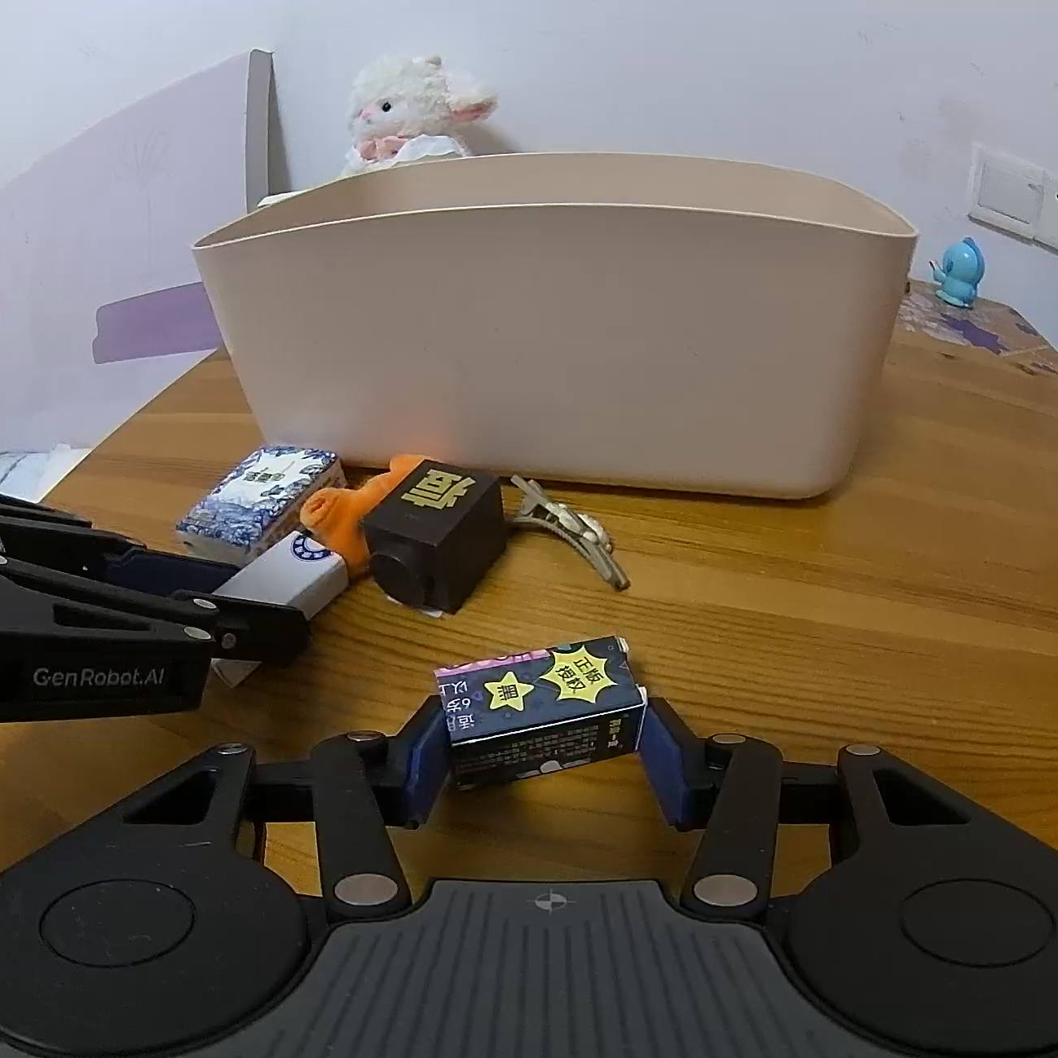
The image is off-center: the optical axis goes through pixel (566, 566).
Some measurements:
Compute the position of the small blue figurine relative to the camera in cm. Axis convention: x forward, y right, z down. (42.7, 39.0, -29.8)
